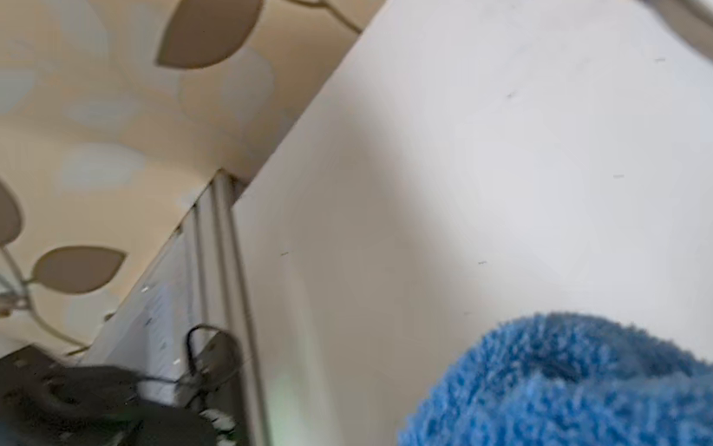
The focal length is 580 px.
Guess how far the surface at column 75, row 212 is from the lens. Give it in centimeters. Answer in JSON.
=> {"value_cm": 64.6}
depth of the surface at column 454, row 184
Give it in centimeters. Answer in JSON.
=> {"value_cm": 32.7}
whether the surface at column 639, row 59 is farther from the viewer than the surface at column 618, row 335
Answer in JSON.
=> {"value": true}
